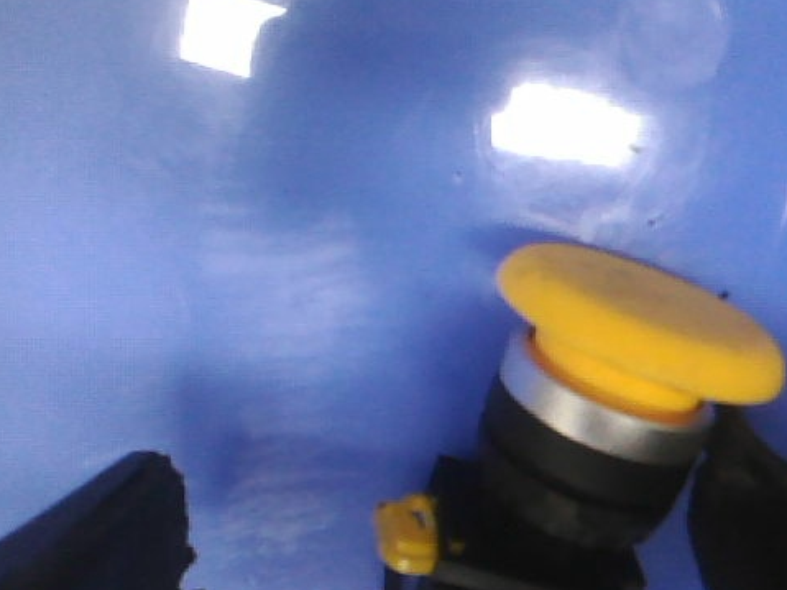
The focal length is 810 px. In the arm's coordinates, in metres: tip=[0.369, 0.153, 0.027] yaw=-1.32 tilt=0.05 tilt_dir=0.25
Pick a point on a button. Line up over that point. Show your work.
Button: pixel (603, 451)
Going straight down, the gripper lands at: (436, 547)
Offset right in the picture ≈ 0.020 m
Offset up in the picture ≈ 0.022 m
Picture right, in the arm's axes = (cos(yaw), sin(yaw)) = (cos(-1.32), sin(-1.32)) = (0.248, -0.969)
Picture up, in the arm's axes = (-sin(yaw), cos(yaw)) = (0.969, 0.248)
Move = offset right * picture right + offset up * picture up = 0.020 * (0.248, -0.969) + 0.022 * (0.969, 0.248) = (0.026, -0.014) m
Goal = tip + move = (0.369, 0.153) + (0.026, -0.014) = (0.395, 0.139) m
Distance to move = sqrt(0.026^2 + (-0.014)^2) = 0.030 m
Lined up before moving (within 0.02 m)? 0.030 >= 0.02, so no
